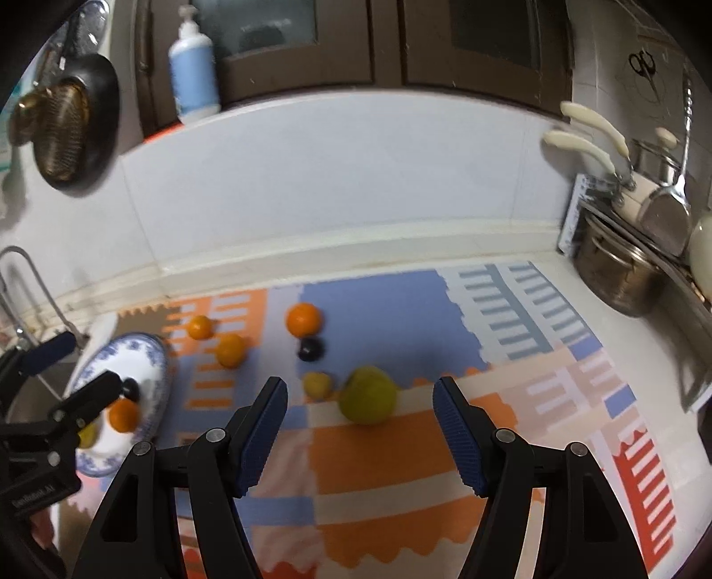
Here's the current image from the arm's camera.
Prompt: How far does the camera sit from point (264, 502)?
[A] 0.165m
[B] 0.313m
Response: A

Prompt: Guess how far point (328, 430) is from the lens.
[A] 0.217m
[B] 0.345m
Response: A

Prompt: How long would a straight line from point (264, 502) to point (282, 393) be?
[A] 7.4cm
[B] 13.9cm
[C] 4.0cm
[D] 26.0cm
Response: B

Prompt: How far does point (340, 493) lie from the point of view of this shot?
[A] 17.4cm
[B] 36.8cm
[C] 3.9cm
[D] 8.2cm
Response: A

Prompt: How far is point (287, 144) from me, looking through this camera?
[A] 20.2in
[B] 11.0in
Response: B

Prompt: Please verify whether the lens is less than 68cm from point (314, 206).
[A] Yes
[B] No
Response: A

